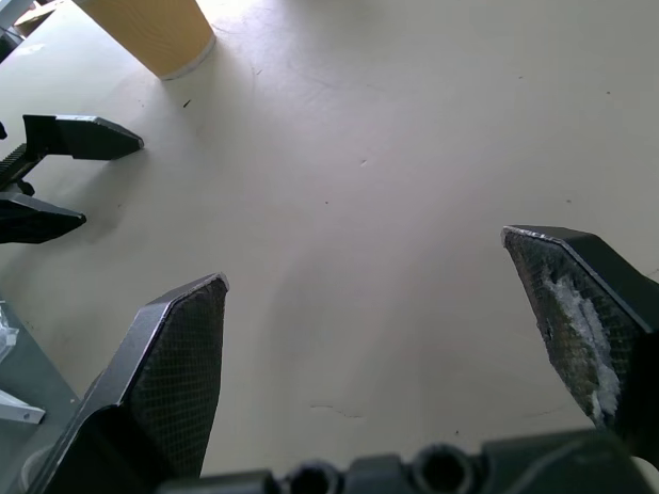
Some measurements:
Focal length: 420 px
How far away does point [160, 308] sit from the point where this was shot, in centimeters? 7.4 centimeters
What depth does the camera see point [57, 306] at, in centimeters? 19.9 centimeters
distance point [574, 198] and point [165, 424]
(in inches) 5.1 inches
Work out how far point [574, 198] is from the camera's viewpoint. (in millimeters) 130 millimeters
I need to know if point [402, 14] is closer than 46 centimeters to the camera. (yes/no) yes
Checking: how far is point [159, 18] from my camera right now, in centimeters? 25.7 centimeters
